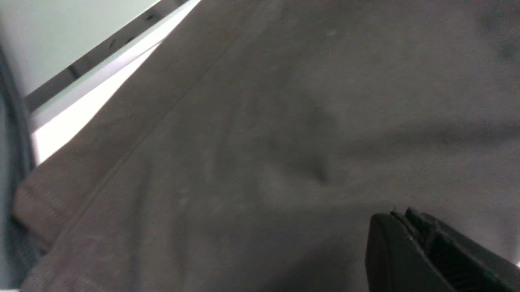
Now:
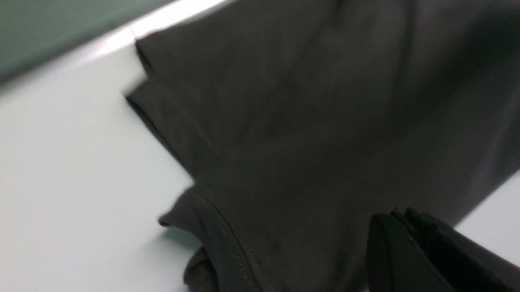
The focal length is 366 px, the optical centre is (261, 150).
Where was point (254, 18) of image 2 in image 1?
out of view
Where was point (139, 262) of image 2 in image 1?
out of view
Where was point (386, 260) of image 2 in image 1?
on the gripper
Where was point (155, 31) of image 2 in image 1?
out of view
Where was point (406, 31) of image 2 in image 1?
out of view
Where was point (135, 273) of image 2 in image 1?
out of view
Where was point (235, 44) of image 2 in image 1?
out of view
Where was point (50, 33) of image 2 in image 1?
out of view
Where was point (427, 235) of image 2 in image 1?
on the gripper
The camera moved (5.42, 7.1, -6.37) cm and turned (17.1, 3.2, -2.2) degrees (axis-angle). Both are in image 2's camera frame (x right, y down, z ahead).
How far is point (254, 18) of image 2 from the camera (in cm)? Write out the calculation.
Match in image 1: out of view, so can't triangulate
Depth ≈ 33.5 cm
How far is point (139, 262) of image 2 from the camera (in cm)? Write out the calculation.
Match in image 1: out of view, so can't triangulate
Depth ≈ 24.7 cm
